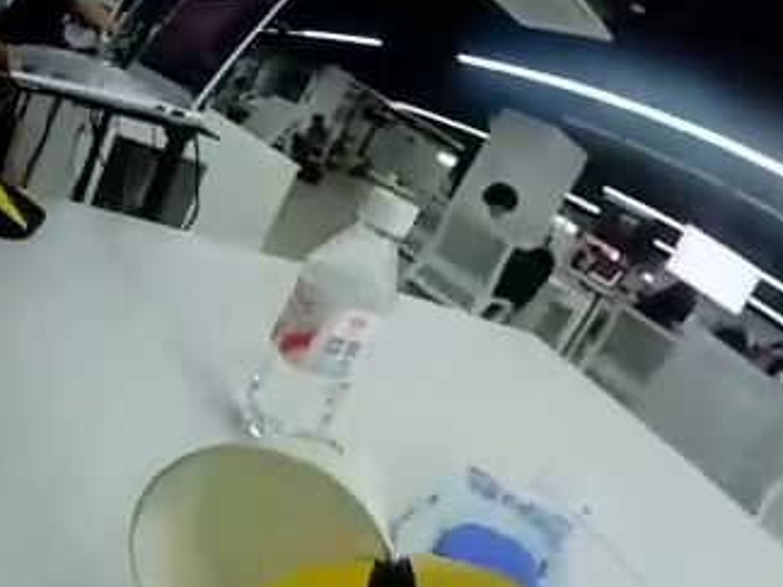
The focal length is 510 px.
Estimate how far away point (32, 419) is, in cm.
23.4
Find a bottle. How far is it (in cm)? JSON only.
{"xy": [339, 307], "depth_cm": 29.3}
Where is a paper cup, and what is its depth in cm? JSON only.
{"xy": [230, 515], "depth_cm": 12.0}
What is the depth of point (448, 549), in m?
0.298
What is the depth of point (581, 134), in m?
5.100
